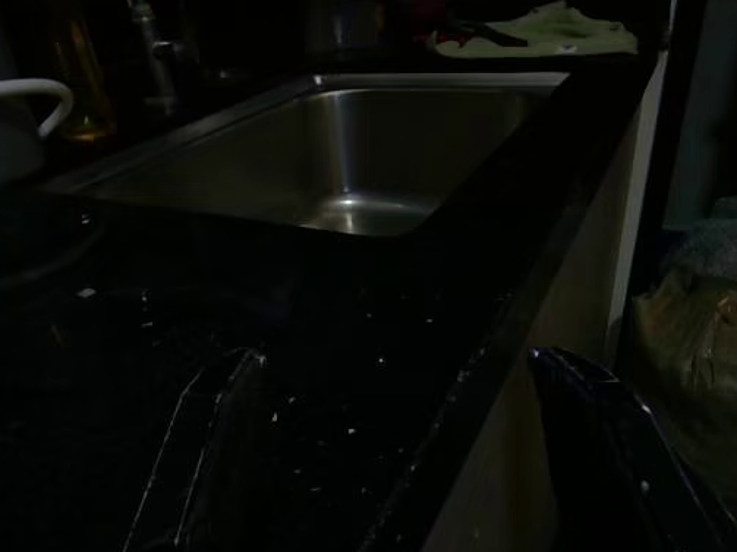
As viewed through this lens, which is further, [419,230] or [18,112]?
[18,112]

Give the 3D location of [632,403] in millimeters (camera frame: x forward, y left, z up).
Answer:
(82, -36, -17)

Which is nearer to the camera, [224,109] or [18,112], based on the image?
[18,112]

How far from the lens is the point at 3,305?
0.30 metres

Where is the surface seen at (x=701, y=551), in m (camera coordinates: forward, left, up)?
(0.063, -0.035, -0.029)

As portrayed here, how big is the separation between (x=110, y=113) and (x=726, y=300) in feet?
2.88

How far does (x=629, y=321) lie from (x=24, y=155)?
892mm

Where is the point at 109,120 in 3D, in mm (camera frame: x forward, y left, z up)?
(613, 265, 159)

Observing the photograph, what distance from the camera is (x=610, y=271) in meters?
0.91

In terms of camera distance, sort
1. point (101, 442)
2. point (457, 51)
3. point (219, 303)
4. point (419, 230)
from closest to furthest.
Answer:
point (101, 442), point (219, 303), point (419, 230), point (457, 51)

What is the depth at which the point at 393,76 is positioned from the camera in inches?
32.33

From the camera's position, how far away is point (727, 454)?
844 mm

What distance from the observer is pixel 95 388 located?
0.740 ft

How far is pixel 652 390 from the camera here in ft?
3.00

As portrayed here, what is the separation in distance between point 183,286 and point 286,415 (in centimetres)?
12.9

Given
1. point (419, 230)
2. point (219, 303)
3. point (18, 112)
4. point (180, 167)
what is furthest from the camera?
point (180, 167)

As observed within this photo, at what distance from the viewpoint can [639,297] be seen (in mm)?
984

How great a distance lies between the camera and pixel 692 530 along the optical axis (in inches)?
2.55

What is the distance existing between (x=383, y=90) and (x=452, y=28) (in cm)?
17.6

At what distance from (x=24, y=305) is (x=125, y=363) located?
98mm

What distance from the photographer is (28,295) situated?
0.31 meters

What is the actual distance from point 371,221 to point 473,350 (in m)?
0.63

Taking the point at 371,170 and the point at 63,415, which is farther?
the point at 371,170
